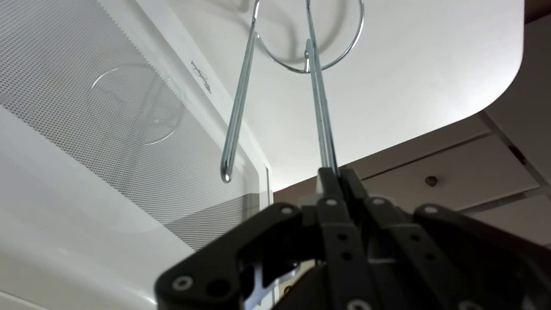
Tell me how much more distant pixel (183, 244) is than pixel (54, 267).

3.2 inches

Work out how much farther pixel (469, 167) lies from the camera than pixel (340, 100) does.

13.8 inches

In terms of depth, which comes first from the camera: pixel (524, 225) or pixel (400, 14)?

pixel (400, 14)

